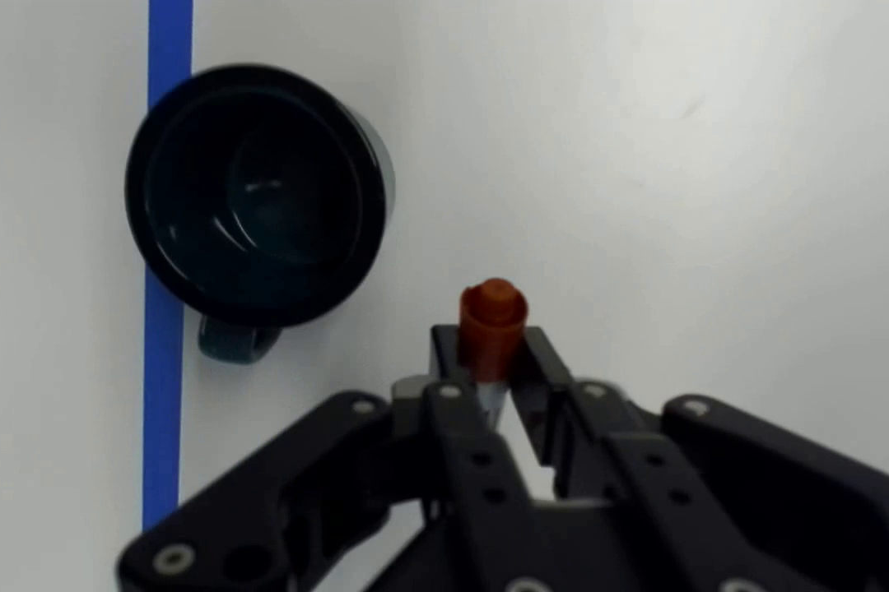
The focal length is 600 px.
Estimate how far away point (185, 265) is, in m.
0.24
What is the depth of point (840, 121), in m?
0.28
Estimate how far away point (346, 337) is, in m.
0.34
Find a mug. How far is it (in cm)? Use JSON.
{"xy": [259, 197], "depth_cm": 31.1}
